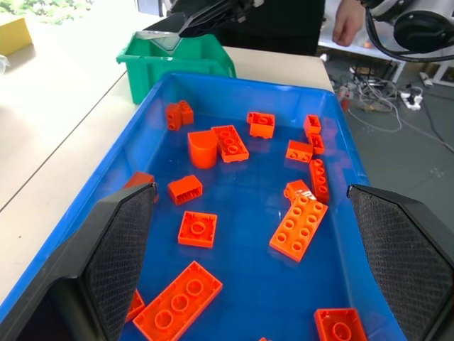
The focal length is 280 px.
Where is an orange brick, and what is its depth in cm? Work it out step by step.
Location: (294, 234)
Endpoints: (283, 218), (313, 235)
Apparent span = sqrt((313 - 283)^2 + (235 - 218)^2) = 34 px
Real span: about 2.9 cm
Distance from the camera = focal length * real span / apparent span = 280 * 2.9 / 34 = 23.9 cm
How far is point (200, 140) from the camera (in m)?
0.309
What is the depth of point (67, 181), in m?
0.297
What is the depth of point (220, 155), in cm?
33.5
